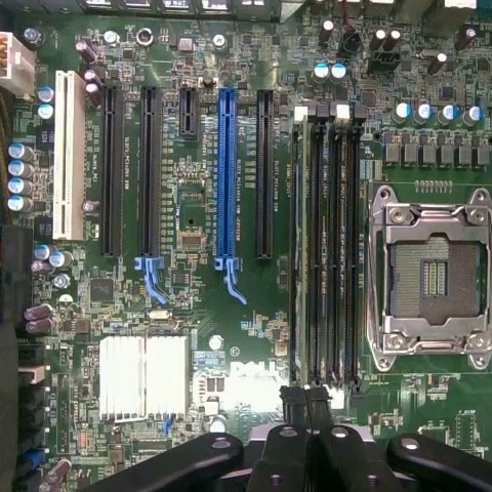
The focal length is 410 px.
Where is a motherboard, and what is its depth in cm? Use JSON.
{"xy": [329, 197], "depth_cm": 22.4}
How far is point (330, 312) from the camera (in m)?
0.223
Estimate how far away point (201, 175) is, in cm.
22.2
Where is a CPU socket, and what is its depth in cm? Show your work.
Position in the image: (436, 297)
Edge pixels: (438, 204), (438, 354)
Span in pixels = 354 − 204 = 150 px
Actual span ≈ 8.3 cm
Distance from the camera = focal length × actual span ÷ span in pixels = 410 × 8.3 ÷ 150 = 22.7 cm
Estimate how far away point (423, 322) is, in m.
0.223
